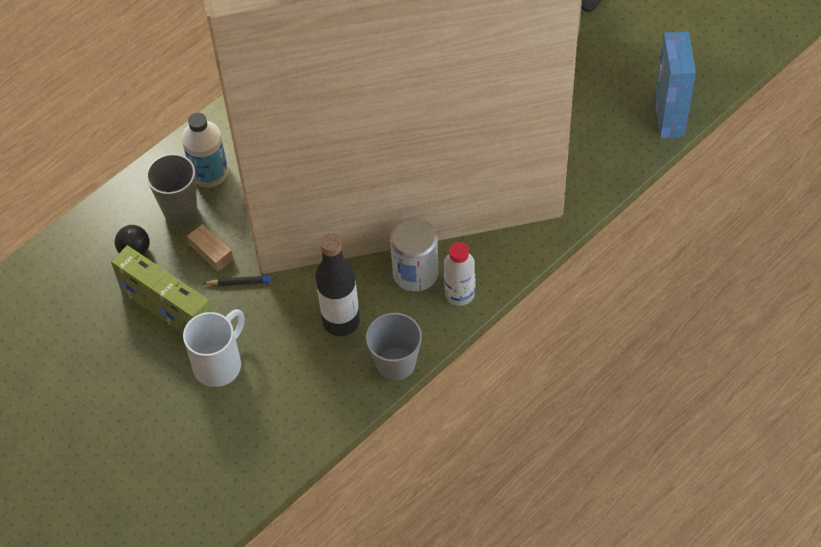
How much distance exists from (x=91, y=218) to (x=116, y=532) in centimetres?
57.3

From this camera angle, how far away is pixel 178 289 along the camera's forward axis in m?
2.624

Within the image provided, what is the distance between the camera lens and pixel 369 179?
258.0 centimetres

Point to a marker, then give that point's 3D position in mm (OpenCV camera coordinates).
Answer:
(239, 280), at (-276, 12, 2725)

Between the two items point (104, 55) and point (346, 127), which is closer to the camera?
point (346, 127)

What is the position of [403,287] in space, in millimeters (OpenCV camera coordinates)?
(-12, 23, 2711)

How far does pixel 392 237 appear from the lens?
264.2 centimetres

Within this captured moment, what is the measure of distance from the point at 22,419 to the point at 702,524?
57.37 inches

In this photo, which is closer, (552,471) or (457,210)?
(457,210)

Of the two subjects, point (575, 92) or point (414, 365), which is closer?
point (414, 365)

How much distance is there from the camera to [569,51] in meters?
2.416

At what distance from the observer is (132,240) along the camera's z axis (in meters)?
2.723

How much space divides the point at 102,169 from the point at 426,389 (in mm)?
955

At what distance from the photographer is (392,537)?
3414 millimetres

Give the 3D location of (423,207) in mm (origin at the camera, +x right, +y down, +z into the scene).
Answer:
(21, -105, 2675)

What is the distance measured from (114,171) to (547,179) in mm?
1536

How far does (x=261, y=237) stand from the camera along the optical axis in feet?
8.702

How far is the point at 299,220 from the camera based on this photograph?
263.6cm
